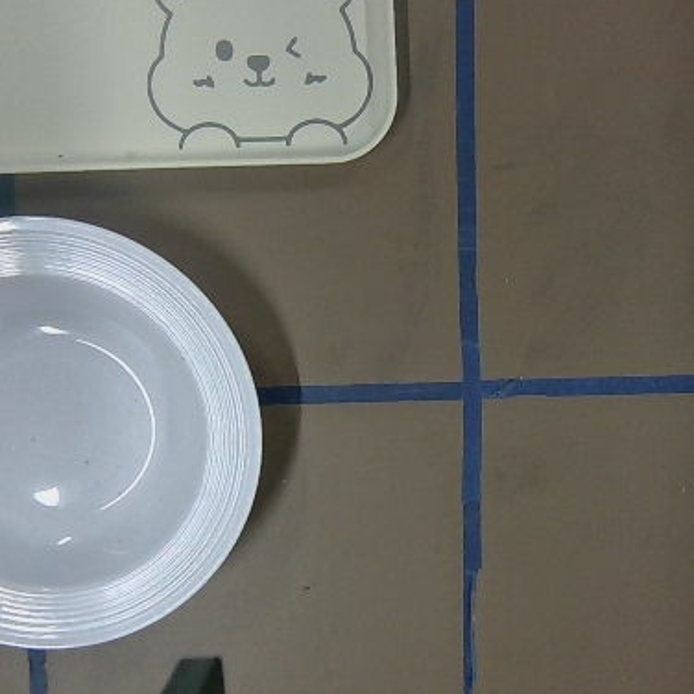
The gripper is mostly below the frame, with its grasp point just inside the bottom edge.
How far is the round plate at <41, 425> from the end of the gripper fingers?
14.5 inches.
